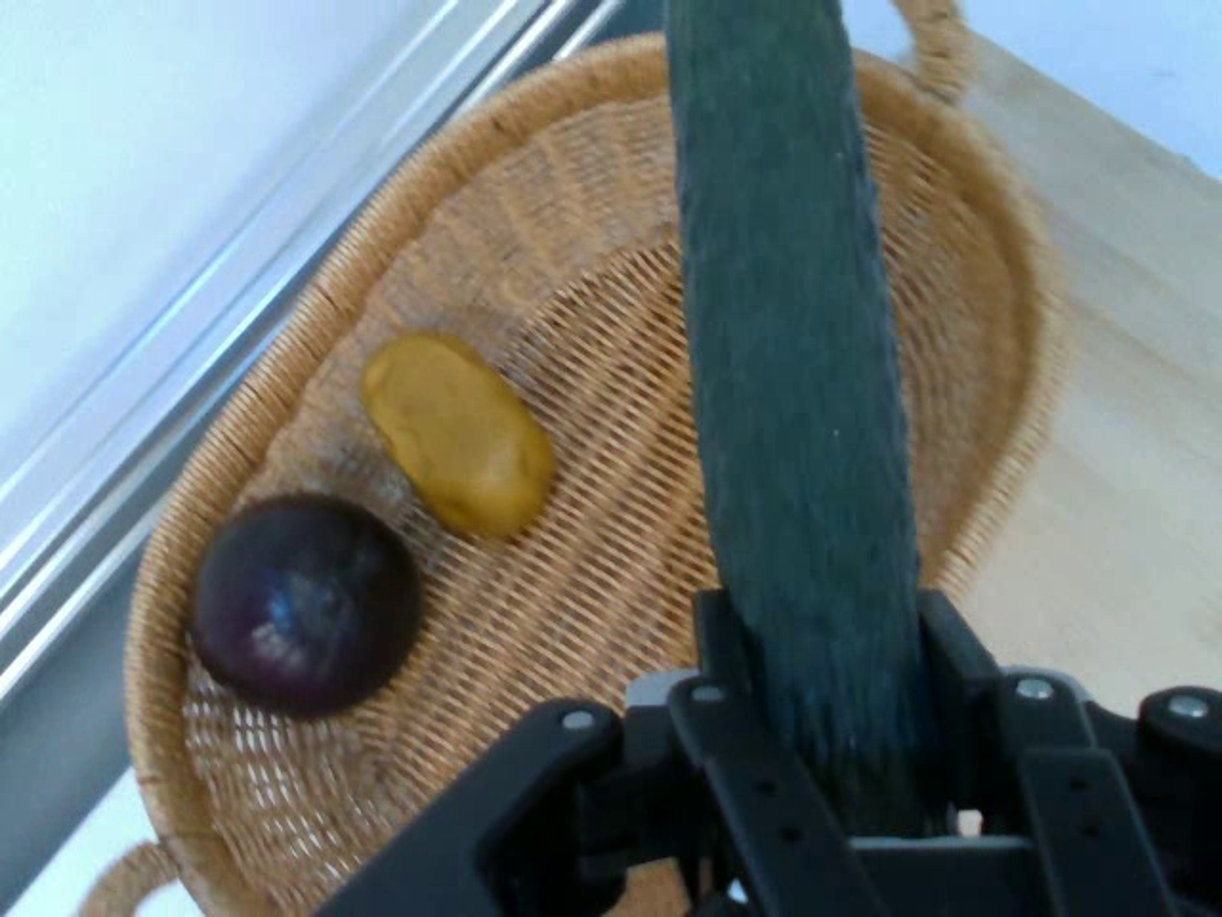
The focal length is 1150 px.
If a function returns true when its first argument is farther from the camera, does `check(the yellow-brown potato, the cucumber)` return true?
yes

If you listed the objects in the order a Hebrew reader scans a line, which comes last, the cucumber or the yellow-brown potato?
the yellow-brown potato

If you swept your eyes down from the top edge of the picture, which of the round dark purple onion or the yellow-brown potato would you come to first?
the yellow-brown potato

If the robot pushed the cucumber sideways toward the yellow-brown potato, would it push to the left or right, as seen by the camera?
left

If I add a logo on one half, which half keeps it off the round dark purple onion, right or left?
right

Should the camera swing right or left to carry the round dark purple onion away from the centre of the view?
right

